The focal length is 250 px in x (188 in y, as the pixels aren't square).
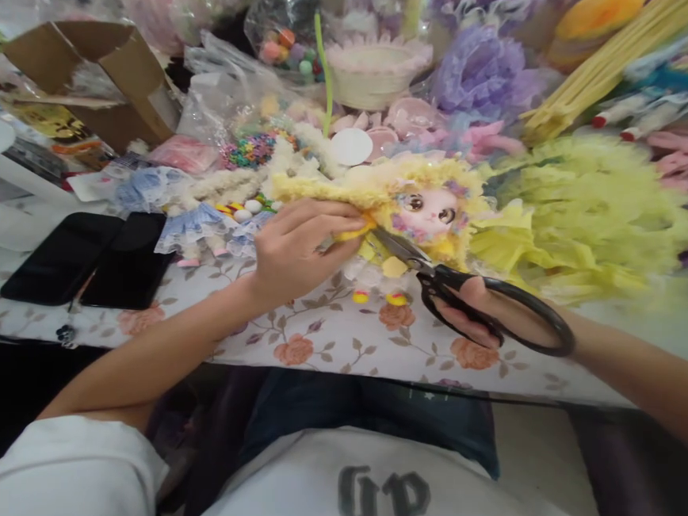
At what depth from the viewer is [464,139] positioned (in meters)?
0.322

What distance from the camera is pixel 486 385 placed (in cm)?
25.3

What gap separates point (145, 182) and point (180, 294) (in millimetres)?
178

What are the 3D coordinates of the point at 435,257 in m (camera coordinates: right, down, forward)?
(0.080, 0.000, 0.225)

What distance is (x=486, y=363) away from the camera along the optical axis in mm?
255

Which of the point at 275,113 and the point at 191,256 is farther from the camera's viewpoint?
the point at 275,113

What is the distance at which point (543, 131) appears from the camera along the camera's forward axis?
0.326 metres

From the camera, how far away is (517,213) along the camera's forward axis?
28.0 centimetres

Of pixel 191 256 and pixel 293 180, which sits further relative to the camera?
pixel 191 256

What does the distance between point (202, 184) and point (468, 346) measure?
1.281 ft

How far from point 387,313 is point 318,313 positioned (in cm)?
7.5

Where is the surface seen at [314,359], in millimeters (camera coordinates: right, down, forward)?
(-31, 140, 250)

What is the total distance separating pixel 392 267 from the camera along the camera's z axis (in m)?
0.213

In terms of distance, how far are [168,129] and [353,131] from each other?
254 millimetres

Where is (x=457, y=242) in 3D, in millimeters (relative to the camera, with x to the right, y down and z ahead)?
(98, -17, 224)

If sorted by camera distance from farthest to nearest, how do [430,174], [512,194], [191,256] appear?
[512,194], [191,256], [430,174]

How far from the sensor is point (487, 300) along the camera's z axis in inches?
6.44

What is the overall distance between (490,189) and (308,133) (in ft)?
0.826

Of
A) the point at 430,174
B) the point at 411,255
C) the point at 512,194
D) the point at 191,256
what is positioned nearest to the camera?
the point at 430,174

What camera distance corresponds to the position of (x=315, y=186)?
190mm

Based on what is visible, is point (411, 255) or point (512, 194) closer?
point (411, 255)

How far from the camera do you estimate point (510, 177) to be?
1.101 feet

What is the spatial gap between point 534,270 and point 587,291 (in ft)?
0.211
